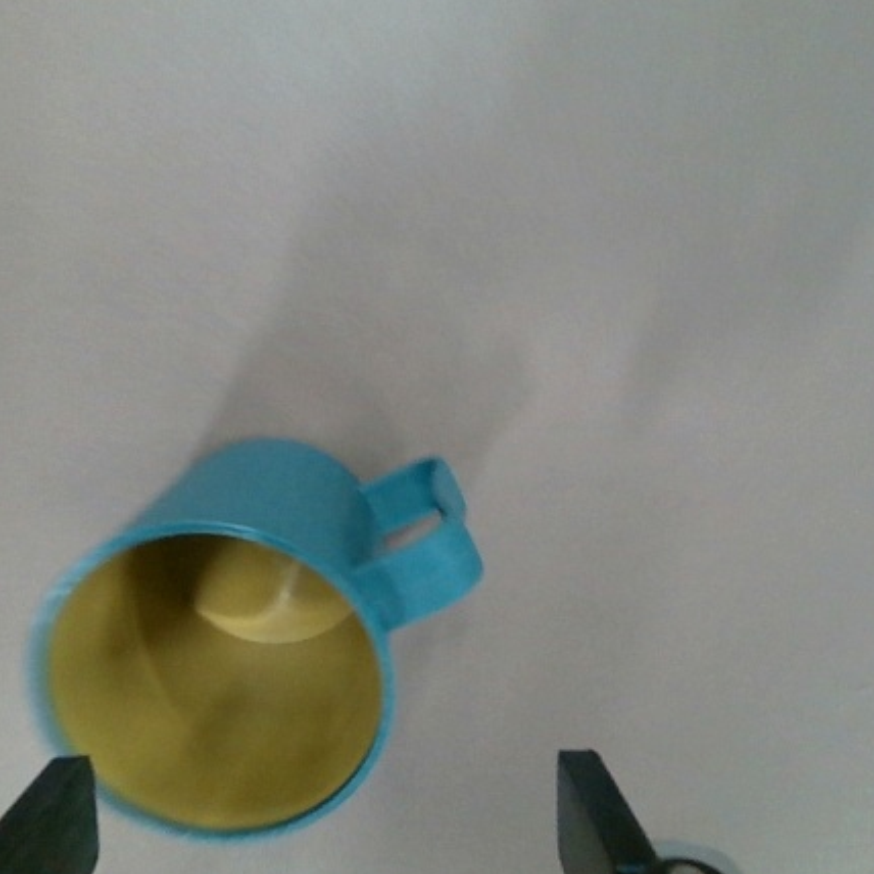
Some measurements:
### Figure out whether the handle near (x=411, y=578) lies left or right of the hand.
Right

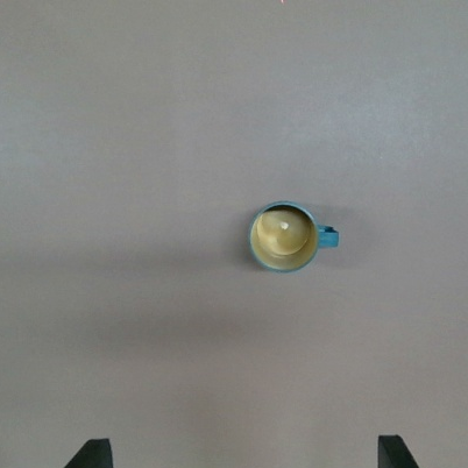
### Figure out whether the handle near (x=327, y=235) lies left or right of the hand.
Right

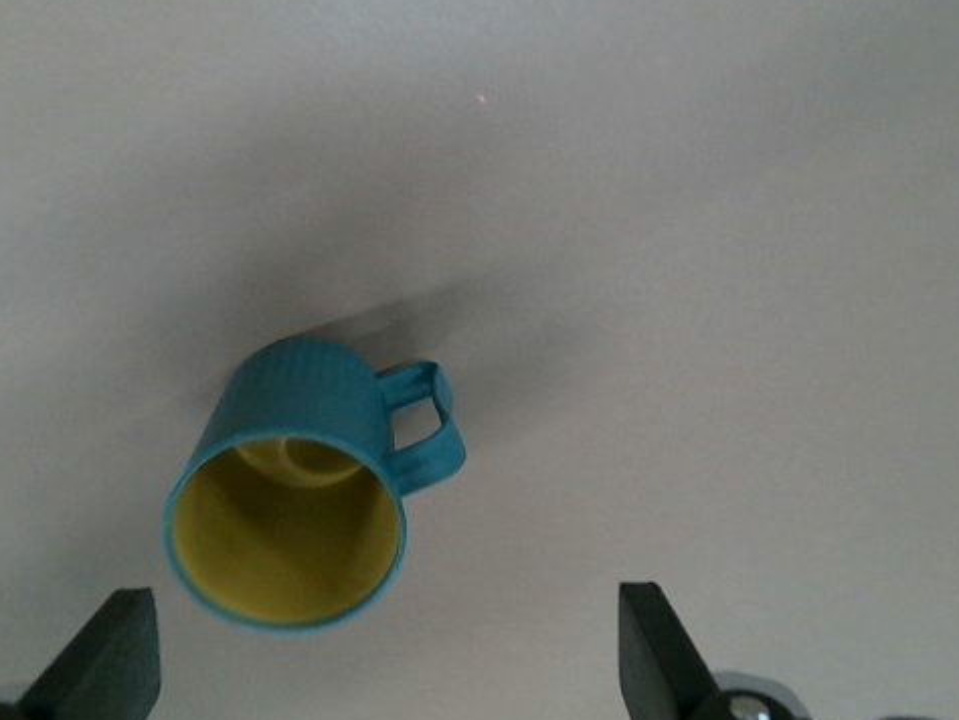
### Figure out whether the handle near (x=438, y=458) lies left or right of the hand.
Right

